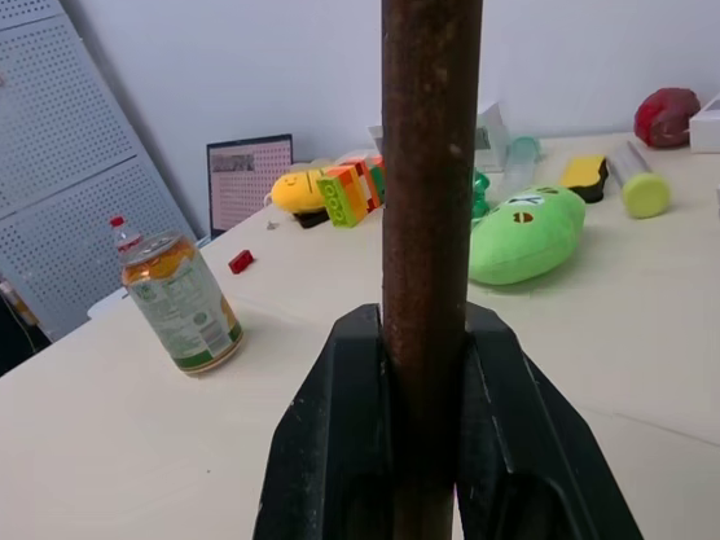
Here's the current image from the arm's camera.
> what's the real distance the green plush toy at (x=528, y=232) to the spot at pixel (x=210, y=178)
976 millimetres.
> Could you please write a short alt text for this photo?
A gripper holds an upright brown rod above a pale table scattered with toys, a can and other items.
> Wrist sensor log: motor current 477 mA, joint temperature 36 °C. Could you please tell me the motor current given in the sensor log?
The motor current is 477 mA.
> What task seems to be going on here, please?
Gripping and holding a brown rod
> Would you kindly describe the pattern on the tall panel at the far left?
The panel is covered in a regular grid of small holes.
